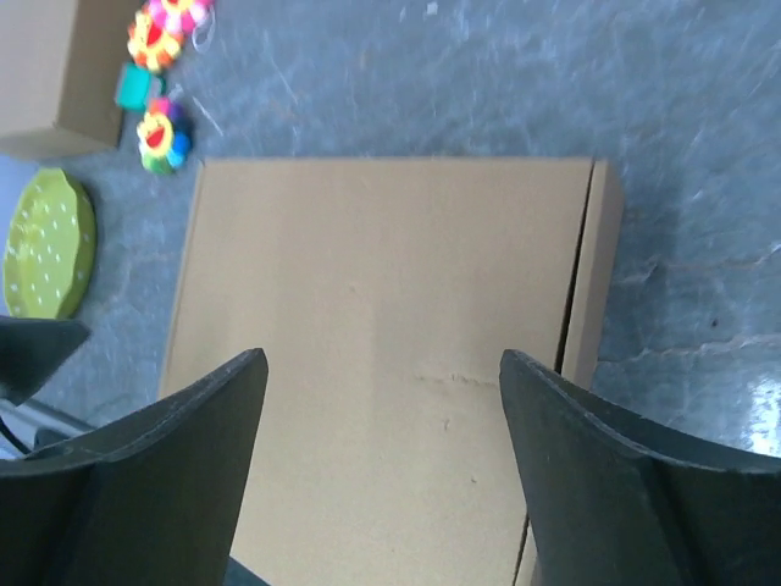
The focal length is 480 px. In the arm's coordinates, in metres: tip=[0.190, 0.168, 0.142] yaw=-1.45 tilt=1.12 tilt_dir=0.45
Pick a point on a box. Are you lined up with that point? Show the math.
Box: pixel (383, 280)
Going straight down, the gripper lands at: (468, 361)
Offset right in the picture: about -0.044 m
Offset up in the picture: about 0.040 m
Picture right, in the arm's axes = (cos(yaw), sin(yaw)) = (cos(-1.45), sin(-1.45)) = (0.121, -0.993)
Picture up, in the arm's axes = (-sin(yaw), cos(yaw)) = (0.993, 0.121)
Move = offset right * picture right + offset up * picture up = -0.044 * (0.121, -0.993) + 0.040 * (0.993, 0.121) = (0.034, 0.049) m
Goal = tip + move = (0.190, 0.168) + (0.034, 0.049) = (0.224, 0.217) m
Distance to move = sqrt(0.034^2 + 0.049^2) = 0.060 m
Lined up (within 0.02 m)? 0.060 >= 0.02, so no
